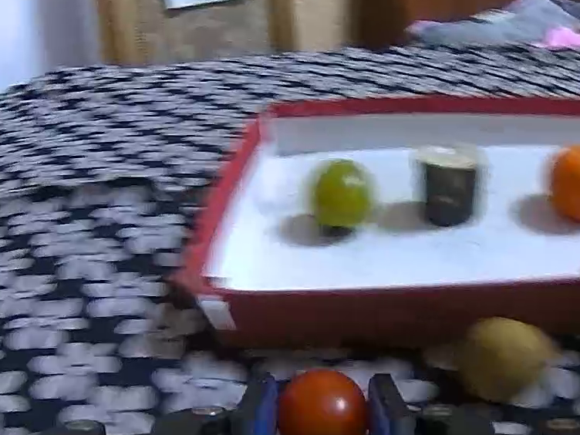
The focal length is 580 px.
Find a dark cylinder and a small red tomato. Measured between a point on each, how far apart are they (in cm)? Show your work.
Dark cylinder: pixel (450, 187), depth ~ 27.4 cm
Small red tomato: pixel (322, 426), depth ~ 13.3 cm
Difference across the image ~ 9.5 cm
Depth difference = 27.4 - 13.3 = 14.1 cm
Straight-line distance = sqrt(difference across the image**2 + depth difference**2) = sqrt(9.5**2 + 14.1**2) = 17.0 cm
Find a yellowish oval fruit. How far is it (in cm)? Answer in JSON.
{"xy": [504, 368], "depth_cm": 17.0}
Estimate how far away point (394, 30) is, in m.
1.215
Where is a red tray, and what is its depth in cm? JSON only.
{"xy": [534, 302], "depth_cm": 19.5}
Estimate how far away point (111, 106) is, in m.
0.534
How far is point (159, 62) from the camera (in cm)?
95.2
